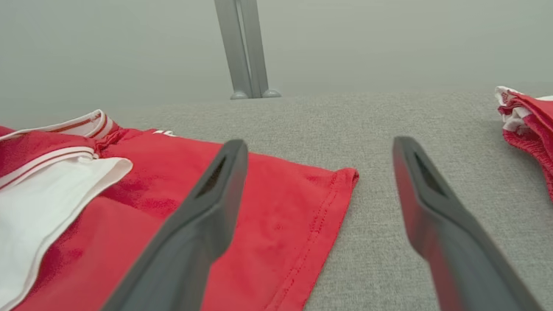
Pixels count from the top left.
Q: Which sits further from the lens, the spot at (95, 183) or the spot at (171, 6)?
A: spot at (171, 6)
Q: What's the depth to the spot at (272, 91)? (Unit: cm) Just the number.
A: 77.1
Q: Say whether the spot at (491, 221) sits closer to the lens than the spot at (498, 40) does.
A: yep
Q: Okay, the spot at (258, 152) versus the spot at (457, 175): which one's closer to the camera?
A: spot at (457, 175)
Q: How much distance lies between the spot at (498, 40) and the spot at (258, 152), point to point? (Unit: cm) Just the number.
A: 58.1
